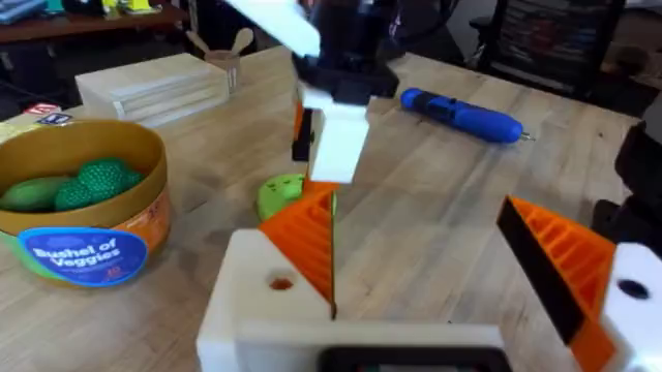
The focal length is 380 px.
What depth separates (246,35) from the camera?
630 millimetres

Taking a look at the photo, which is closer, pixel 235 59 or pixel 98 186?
pixel 98 186

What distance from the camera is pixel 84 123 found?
0.349 metres

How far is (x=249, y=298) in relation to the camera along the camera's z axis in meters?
0.104

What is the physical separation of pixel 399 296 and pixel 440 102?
39.8 centimetres

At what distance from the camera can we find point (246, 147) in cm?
52.7

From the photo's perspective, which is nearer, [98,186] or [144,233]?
[98,186]

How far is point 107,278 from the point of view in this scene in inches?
12.11

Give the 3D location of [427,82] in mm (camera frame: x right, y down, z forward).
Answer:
(211, -228, 799)

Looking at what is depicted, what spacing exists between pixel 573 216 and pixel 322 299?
0.481 metres

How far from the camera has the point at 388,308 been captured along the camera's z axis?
0.337 metres

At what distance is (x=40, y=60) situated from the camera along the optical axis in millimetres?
1180

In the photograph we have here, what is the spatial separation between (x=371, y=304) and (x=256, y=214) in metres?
0.162

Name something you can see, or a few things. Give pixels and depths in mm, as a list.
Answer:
- wooden block [156, 84]: 542 mm

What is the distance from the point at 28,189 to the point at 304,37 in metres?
0.246

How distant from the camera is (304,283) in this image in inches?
4.26

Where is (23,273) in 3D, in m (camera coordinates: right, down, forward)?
(-0.266, 0.073, 0.329)

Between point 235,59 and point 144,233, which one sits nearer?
point 144,233
